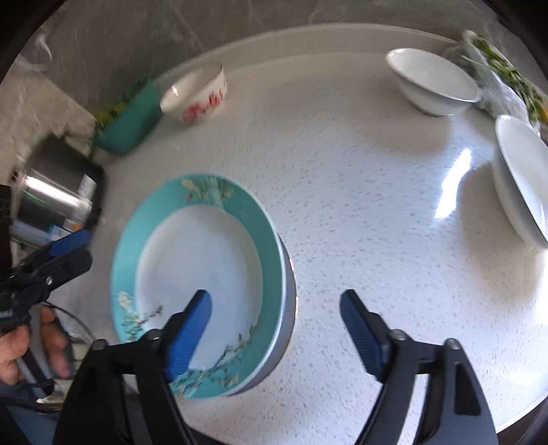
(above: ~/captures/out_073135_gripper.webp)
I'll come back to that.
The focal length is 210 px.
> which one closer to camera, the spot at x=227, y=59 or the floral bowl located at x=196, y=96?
the floral bowl located at x=196, y=96
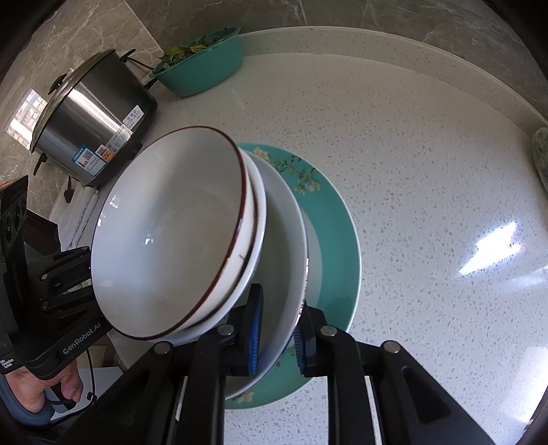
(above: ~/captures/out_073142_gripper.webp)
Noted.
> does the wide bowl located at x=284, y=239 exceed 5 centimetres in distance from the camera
yes
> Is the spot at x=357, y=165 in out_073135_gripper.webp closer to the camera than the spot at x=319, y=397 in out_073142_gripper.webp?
no
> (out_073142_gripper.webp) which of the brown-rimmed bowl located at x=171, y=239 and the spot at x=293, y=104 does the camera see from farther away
the spot at x=293, y=104
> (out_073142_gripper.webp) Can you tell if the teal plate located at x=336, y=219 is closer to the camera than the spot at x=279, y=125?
yes
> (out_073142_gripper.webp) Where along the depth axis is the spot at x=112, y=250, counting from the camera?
12 centimetres
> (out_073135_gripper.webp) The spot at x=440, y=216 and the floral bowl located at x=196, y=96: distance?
39 centimetres
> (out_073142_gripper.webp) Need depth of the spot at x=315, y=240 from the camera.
13 centimetres
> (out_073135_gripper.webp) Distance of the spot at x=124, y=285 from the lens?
22 centimetres
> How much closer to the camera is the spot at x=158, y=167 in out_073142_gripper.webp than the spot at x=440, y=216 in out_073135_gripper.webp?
5 centimetres
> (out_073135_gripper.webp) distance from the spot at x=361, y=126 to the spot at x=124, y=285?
38 centimetres
